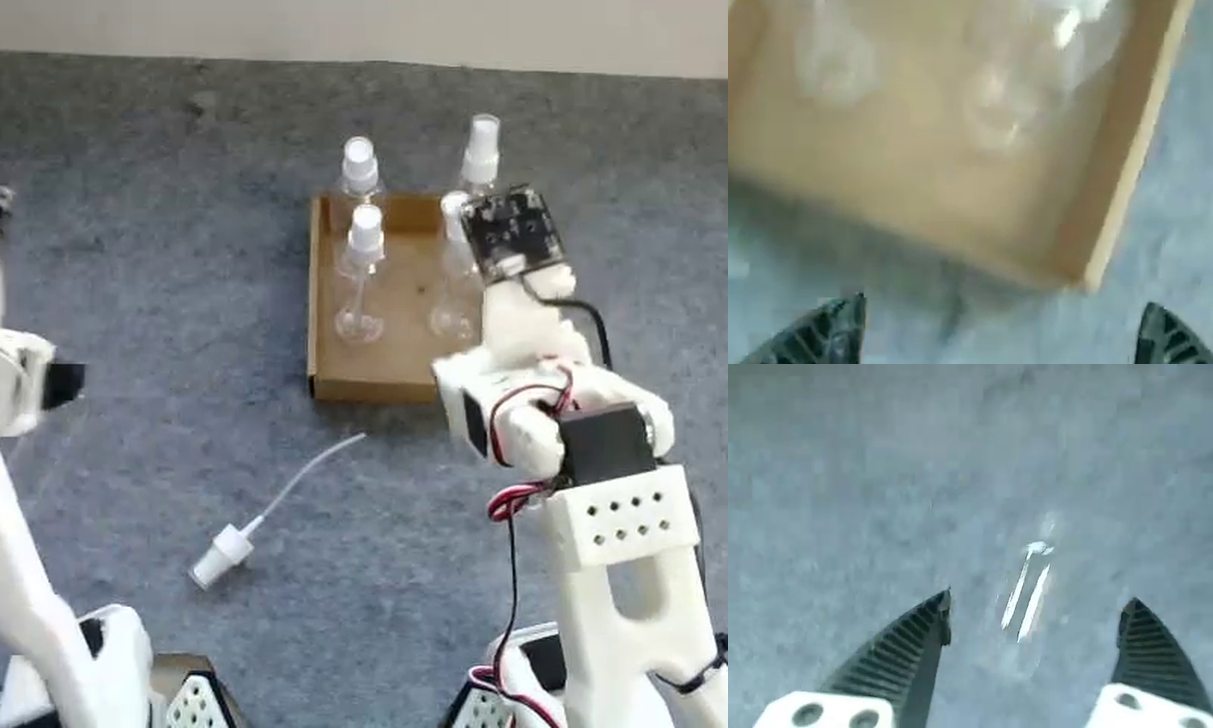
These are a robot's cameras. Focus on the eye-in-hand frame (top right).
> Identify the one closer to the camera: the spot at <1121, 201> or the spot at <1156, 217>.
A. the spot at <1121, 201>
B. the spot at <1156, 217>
A
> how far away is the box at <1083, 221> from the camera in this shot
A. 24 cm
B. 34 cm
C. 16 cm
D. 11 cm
A
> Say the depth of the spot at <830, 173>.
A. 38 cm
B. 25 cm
B
